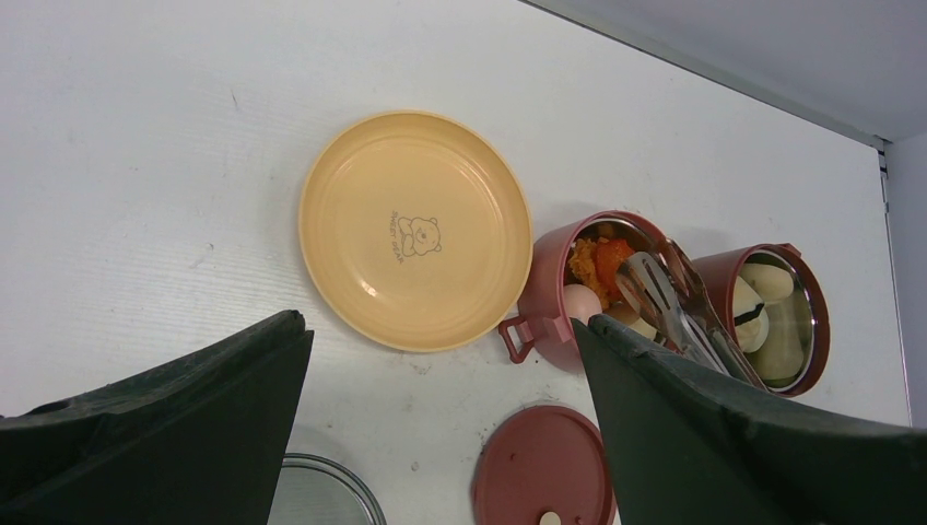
Tallying items from right to left across the image, does the translucent grey top lid at (323, 497) get tallied before the white egg at (581, 300)? -> no
If I flick the translucent grey top lid at (323, 497) sideways toward whichever left-or-right border of the image is closest, does it go right or left? -> left
Shifting the gripper to the camera's right: is that moving closer to the white egg at (581, 300)? -> yes
